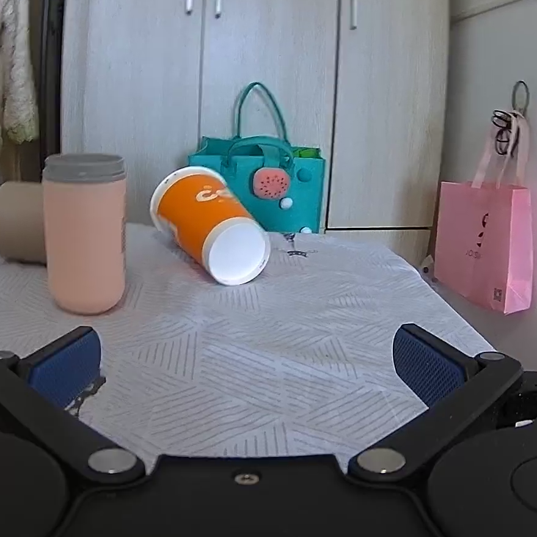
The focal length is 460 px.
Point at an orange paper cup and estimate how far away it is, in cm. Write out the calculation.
Pixel: (193, 204)
Endpoints: (188, 252), (236, 199)
Size in pixels = √((236 − 188)² + (252 − 199)²) = 72 px
Actual size ≈ 6.5 cm
Depth = focal length × actual size / size in pixels = 460 × 6.5 / 72 = 41.5 cm
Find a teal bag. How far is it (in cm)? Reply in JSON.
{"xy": [275, 177], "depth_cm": 94.2}
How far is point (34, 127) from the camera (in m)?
1.000
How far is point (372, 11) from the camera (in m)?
1.090
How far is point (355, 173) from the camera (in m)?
1.202
